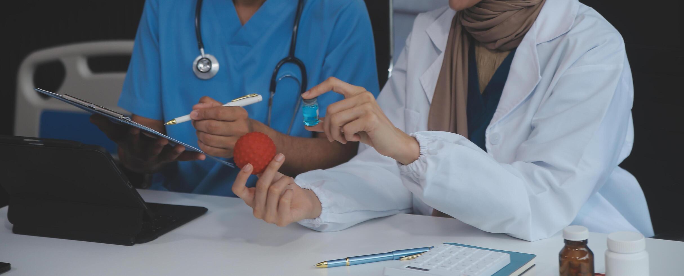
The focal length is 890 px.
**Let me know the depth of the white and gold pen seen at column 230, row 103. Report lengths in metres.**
Depth: 1.266 metres.

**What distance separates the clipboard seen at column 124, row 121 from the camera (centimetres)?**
Depth: 111.1 centimetres.

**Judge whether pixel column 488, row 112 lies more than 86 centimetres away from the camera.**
Yes.

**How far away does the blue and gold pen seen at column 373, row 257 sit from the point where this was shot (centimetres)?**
Close to 102.4 centimetres.

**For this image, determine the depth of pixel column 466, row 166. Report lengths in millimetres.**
The camera is 1097 millimetres from pixel column 466, row 166.

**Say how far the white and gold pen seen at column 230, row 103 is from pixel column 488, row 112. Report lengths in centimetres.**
I'd say 37.2 centimetres.

